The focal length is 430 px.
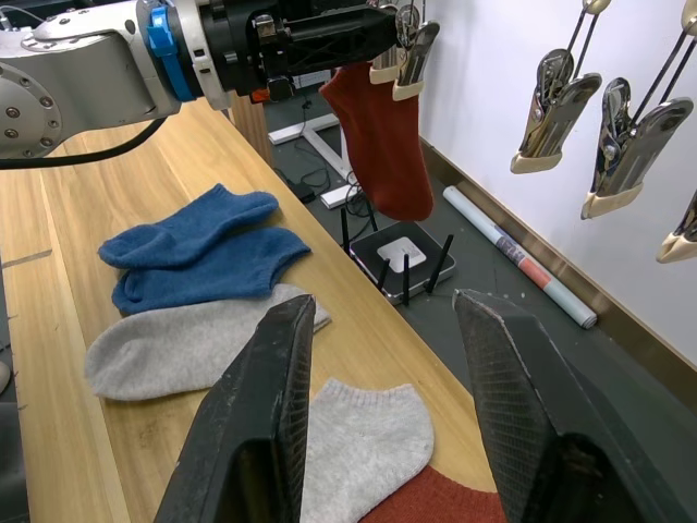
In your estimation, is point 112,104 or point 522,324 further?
point 112,104

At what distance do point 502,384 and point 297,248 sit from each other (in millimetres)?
349

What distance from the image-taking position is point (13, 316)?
1.236 ft

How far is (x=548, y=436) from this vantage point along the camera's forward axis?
0.059 meters

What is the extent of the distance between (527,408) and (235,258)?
374 millimetres

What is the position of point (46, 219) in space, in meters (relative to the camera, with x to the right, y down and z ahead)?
(-0.337, -0.046, 0.467)

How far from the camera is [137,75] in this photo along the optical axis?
0.232m

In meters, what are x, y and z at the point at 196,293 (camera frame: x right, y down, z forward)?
(-0.134, 0.029, 0.371)

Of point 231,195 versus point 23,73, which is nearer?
point 23,73

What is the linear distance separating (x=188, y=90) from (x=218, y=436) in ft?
0.773

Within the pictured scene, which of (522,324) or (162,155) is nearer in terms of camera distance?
(522,324)

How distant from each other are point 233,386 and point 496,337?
0.154 ft

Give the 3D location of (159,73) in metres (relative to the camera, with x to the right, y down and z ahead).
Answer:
(-0.106, -0.105, 0.234)

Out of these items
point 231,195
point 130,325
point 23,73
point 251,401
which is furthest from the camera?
point 231,195

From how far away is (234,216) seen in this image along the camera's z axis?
426mm

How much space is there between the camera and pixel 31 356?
346 millimetres

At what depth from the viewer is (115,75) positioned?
0.224 m

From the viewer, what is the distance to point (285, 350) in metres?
0.073

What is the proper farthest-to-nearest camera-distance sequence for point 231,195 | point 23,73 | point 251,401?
1. point 231,195
2. point 23,73
3. point 251,401

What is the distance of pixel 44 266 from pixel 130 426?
0.217m

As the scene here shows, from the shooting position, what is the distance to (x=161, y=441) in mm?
300

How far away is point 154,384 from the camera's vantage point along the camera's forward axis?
0.319 meters
